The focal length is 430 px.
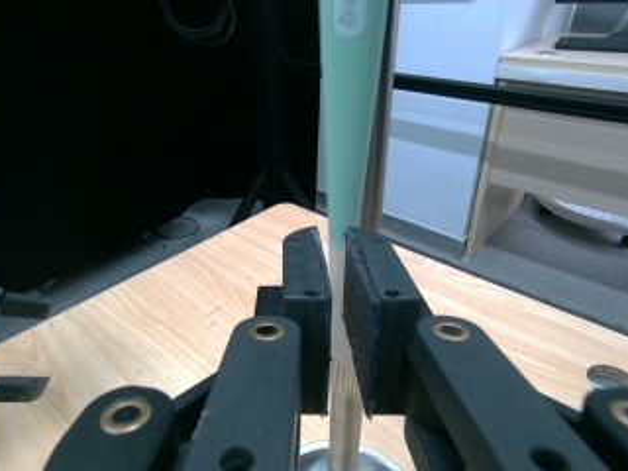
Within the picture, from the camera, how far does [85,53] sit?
1.297m

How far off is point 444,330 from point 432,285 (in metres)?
0.529

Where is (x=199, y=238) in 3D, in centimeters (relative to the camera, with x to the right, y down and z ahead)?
(-50.5, 1.3, 185.7)

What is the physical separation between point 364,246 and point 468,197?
1562 mm

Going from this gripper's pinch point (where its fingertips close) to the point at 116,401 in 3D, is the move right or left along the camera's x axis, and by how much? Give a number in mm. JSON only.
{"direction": "left", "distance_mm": 31}

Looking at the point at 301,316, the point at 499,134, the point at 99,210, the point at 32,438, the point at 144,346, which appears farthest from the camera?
the point at 99,210

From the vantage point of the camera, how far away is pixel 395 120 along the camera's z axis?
159.7 centimetres

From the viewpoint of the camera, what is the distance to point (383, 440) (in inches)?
15.30

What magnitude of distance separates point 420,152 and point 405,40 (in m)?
0.388

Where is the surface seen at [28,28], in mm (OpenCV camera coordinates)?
(-802, -582, 1155)

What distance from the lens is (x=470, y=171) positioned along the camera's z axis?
1.507m

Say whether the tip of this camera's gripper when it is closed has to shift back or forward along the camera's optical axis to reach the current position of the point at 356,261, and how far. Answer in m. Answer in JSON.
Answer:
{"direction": "back", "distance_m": 0.022}

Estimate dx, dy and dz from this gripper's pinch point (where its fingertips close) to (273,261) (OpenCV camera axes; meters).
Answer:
(-0.064, 0.033, 0.521)

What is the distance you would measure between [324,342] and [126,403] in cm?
3.6

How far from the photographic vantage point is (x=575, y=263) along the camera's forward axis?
162.9 centimetres

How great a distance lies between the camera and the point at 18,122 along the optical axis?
1.225 m

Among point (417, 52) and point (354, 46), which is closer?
point (354, 46)

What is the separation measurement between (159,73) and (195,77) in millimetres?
156

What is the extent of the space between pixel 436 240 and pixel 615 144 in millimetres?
657

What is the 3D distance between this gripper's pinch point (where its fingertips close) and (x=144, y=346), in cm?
44.5

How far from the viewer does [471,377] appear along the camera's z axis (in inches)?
2.43

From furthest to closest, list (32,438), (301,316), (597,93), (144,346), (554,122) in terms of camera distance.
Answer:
(554,122), (597,93), (144,346), (32,438), (301,316)

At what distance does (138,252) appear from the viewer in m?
1.769

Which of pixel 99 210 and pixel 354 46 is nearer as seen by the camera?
pixel 354 46

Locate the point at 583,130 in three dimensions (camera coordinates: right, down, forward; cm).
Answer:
(78.4, -30.6, 126.8)

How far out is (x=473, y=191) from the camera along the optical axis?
1534 millimetres

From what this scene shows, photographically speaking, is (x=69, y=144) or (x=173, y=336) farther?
(x=69, y=144)
